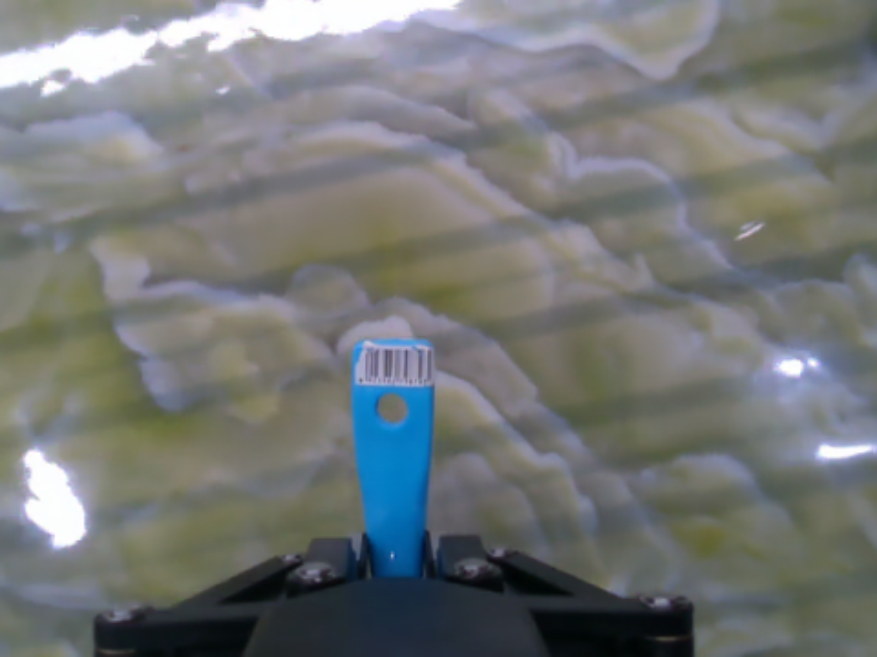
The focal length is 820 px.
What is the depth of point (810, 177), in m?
0.324
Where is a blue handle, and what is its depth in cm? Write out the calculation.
Location: (391, 362)
Edge pixels: (357, 458), (430, 458)
Size in pixels = 430 - 357 = 73 px
Real size ~ 1.4 cm
Depth = focal length * real size / size in pixels = 820 * 1.4 / 73 = 15.7 cm
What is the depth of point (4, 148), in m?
0.357
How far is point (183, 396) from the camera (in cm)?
34.1
